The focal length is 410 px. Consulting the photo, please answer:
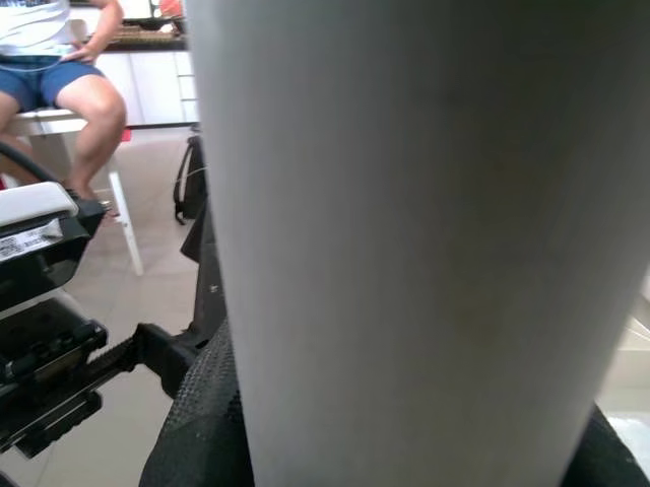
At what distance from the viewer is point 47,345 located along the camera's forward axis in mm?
148

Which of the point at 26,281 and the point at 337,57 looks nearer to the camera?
the point at 337,57

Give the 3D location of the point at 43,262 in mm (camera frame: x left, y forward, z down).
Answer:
(95, 137, 8)

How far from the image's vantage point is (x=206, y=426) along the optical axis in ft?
0.197

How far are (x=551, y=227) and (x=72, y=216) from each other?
149mm

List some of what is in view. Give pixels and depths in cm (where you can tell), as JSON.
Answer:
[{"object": "chair", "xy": [59, 126]}, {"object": "leg", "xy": [407, 234], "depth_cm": 4.5}]

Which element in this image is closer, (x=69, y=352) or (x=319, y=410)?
(x=319, y=410)

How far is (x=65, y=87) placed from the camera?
1023 millimetres

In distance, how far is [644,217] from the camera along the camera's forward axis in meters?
0.047

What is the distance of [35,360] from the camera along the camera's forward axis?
144 mm

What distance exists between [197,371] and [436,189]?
0.158 ft

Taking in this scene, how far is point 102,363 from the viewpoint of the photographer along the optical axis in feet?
0.564

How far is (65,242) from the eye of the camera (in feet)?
0.451

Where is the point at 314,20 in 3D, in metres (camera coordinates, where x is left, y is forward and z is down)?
(0.001, 0.039, -0.021)

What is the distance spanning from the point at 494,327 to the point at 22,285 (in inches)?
5.99

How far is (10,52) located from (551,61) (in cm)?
137.8

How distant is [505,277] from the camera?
0.046 m

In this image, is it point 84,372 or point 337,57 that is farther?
point 84,372
